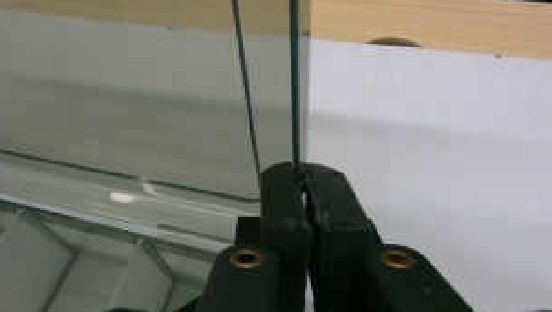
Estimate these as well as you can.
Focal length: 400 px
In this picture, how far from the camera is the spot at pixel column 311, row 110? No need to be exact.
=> It's 21 centimetres away.
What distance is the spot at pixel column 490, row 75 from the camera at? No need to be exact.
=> I'd estimate 22 centimetres.
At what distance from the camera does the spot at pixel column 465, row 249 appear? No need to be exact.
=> Approximately 16 centimetres.
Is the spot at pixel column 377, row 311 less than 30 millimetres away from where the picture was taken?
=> No.
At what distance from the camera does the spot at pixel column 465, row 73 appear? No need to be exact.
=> I'd estimate 22 centimetres.
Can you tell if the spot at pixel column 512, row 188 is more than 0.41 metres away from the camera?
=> No.
